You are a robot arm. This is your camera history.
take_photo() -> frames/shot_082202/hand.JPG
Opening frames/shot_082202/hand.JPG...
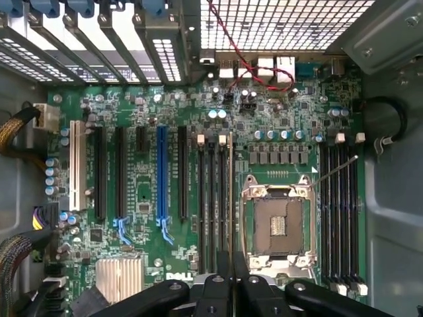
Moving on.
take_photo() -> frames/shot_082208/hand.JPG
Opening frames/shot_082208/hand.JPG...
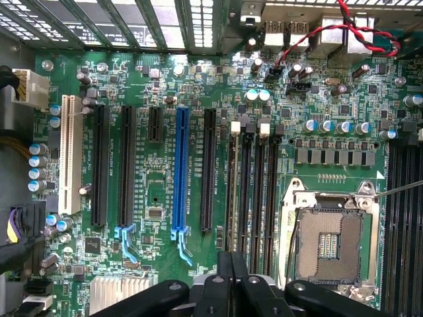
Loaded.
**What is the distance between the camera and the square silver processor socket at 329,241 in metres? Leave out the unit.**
0.201

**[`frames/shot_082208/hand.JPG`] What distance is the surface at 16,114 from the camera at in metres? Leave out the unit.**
0.188

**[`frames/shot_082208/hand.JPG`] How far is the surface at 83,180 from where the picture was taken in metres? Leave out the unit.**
0.199

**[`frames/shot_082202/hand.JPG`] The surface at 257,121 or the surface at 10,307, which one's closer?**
surface at 10,307

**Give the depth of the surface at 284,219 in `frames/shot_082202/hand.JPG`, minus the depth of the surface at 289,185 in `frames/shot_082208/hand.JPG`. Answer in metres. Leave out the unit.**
0.063

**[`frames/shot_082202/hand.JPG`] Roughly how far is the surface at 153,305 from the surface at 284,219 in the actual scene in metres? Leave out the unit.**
0.207

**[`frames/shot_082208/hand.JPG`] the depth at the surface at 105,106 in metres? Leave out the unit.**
0.191

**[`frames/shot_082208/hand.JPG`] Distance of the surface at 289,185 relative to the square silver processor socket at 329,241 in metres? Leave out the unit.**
0.053

